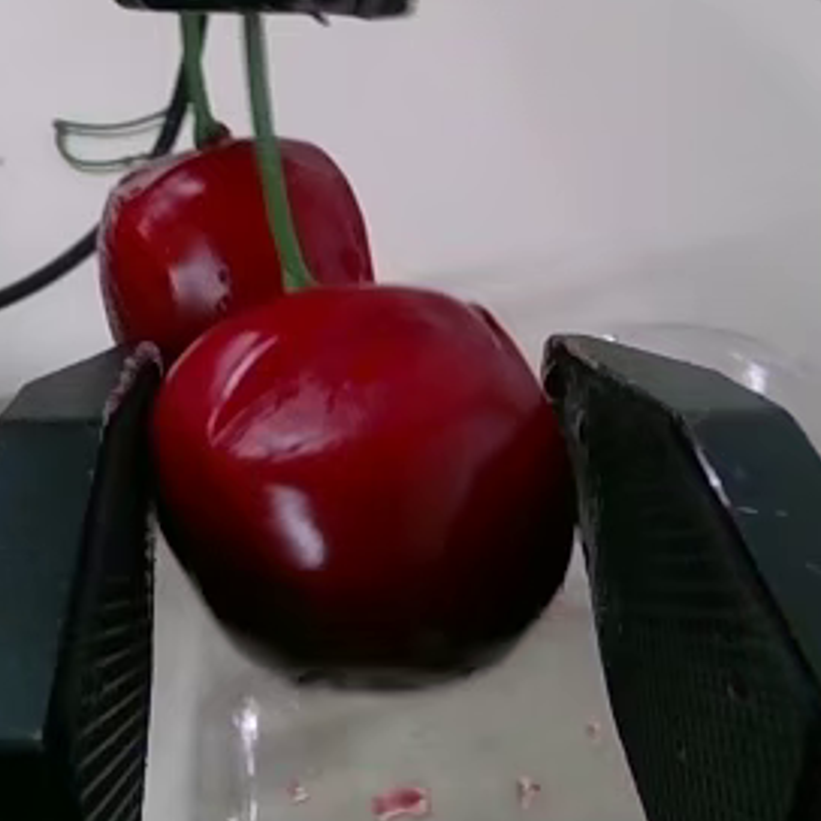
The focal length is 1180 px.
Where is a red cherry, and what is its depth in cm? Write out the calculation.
Location: (360, 454)
Opposite edges: (161, 485), (568, 485)
Size in pixels = 568 - 161 = 407 px
Physical size: about 2.9 cm
Depth = focal length * physical size / size in pixels = 1180 * 2.9 / 407 = 8.4 cm
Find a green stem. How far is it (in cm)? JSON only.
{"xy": [294, 267], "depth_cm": 10.1}
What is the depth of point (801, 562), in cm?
6.3
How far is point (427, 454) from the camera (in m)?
0.08
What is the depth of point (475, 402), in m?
0.08
